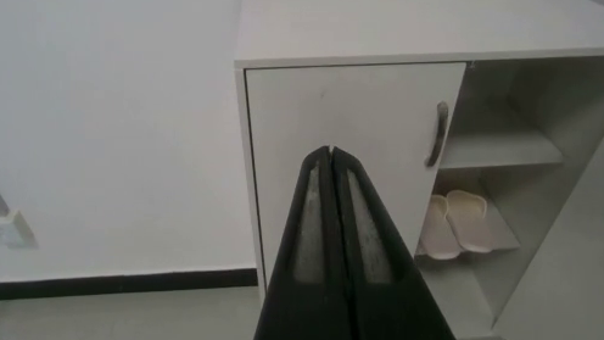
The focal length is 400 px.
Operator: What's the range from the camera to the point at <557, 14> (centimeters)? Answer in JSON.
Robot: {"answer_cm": 50.3}
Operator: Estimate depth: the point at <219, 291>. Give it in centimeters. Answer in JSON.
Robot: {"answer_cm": 101.4}
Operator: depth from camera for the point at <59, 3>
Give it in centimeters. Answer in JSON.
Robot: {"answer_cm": 59.1}
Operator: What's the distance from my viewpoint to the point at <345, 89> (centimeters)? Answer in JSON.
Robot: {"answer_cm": 41.4}
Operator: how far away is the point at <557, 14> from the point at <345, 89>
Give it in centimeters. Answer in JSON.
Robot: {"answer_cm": 30.9}
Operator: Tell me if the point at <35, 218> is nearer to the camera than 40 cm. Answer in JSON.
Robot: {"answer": false}
